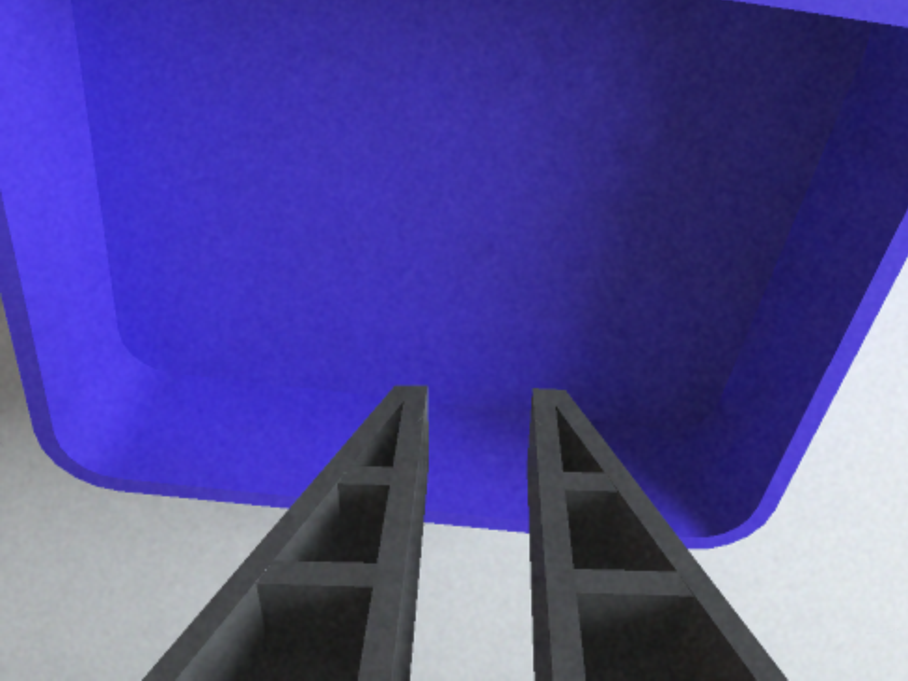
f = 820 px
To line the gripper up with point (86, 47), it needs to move 0.08 m to the left.
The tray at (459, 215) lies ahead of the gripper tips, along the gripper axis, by 0.07 m.
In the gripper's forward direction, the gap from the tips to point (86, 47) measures 0.07 m.
